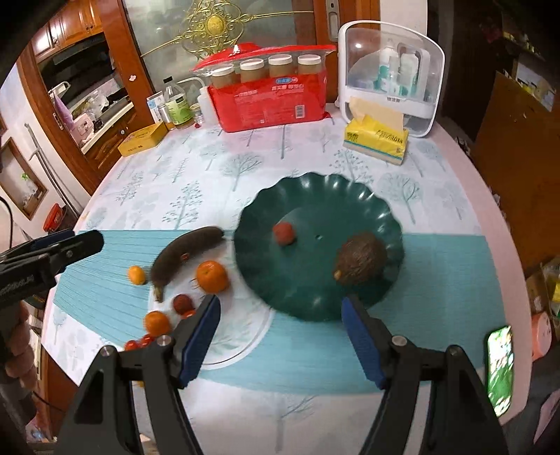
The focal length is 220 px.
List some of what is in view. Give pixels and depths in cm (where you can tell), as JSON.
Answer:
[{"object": "small red lychee", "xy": [282, 233], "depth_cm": 28.9}, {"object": "dark banana", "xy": [187, 252], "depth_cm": 30.6}, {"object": "brown avocado", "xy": [362, 257], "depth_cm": 22.6}, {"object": "dark green scalloped plate", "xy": [315, 189], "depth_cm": 34.8}, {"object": "phone", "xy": [501, 368]}, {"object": "small orange", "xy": [135, 275], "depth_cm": 28.8}]

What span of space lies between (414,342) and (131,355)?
0.29m

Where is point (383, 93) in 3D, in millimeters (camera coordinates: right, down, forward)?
(232, -334, 361)

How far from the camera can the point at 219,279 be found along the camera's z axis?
0.27m

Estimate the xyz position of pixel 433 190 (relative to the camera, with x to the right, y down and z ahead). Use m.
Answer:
(0.304, -0.100, 0.340)

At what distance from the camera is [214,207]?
1.232 ft

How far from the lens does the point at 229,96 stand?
1.356 feet

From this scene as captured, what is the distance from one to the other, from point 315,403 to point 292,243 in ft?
0.72

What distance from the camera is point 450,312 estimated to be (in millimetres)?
221

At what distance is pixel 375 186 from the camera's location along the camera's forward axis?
0.36 metres

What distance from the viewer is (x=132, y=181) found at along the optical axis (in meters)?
0.48

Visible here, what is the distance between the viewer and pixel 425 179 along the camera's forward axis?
1.171ft

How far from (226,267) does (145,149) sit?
585 mm

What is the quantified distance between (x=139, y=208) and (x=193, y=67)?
53.5cm

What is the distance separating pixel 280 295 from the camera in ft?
0.85

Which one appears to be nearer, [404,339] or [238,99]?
[404,339]

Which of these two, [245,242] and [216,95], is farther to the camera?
[216,95]

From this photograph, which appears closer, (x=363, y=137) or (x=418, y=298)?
(x=418, y=298)
